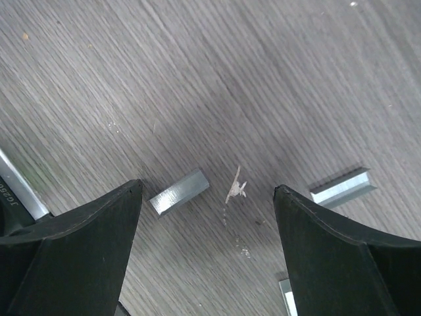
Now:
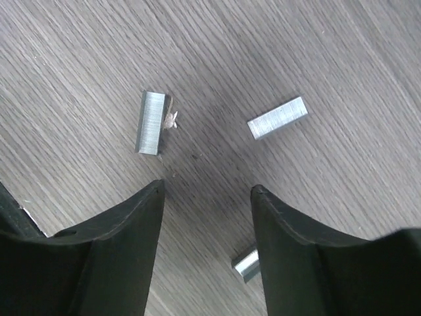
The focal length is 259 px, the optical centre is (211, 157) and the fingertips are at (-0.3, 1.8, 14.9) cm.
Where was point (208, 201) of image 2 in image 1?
[268, 264]
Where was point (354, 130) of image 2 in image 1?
[414, 201]
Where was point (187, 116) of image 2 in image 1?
[252, 185]
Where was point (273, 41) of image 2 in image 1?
[339, 114]
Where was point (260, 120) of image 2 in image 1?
[324, 192]
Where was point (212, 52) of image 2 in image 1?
[281, 124]
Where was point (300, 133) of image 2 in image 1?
[361, 203]
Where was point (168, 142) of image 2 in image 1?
[234, 209]
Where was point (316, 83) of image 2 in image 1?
[380, 155]
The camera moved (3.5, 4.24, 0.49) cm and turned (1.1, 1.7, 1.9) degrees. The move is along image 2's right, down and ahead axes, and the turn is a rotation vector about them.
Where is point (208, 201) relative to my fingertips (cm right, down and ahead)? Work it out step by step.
In image 1: (268, 264)
Lens distortion: small
Without the rotation = (268, 264) rotated by (-1.1, -1.7, -1.9) degrees = (264, 267)
Shift in y = 267 − 201 = 66 px
Pixels from centre = 267 − 157 = 110 px
Depth = (focal length × move down − pixels from centre × move ahead) / shift = (259 × 4.24 − 110 × 0.49) / 66 = (1098.16 − 53.9) / 66 = 1044.26 / 66 = 15.8 cm
Right of the camera = (x − centre x) × depth / focal length = (208 − 211) × 15.8 / 259 = -0.2 cm
Down from the camera = (y − centre y) × depth / focal length = (201 − 157) × 15.8 / 259 = 2.7 cm
From the fingertips = (right, down, depth) − fingertips = (-0.2, 2.7, 15.8) − (-0.3, 1.8, 14.9) = (0.1, 0.9, 0.9) cm
Is that point where the fingertips would close? maybe
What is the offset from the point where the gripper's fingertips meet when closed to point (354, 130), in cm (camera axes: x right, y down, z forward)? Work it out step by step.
In image 1: (414, 201)
Lens distortion: small
Without the rotation = (414, 201) rotated by (-1.1, -1.7, -1.9) degrees = (404, 199)
Shift in y = 199 − 130 = 69 px
Pixels from centre = 199 − 157 = 42 px
Depth = (focal length × move down − pixels from centre × move ahead) / shift = (259 × 4.24 − 42 × 0.49) / 69 = (1098.16 − 20.58) / 69 = 1077.58 / 69 = 15.6 cm
Right of the camera = (x − centre x) × depth / focal length = (354 − 211) × 15.6 / 259 = 8.6 cm
Down from the camera = (y − centre y) × depth / focal length = (130 − 157) × 15.6 / 259 = -1.6 cm
From the fingertips = (right, down, depth) − fingertips = (8.6, -1.6, 15.6) − (-0.3, 1.8, 14.9) = (8.9, -3.4, 0.7) cm
Is that point where the fingertips would close? no
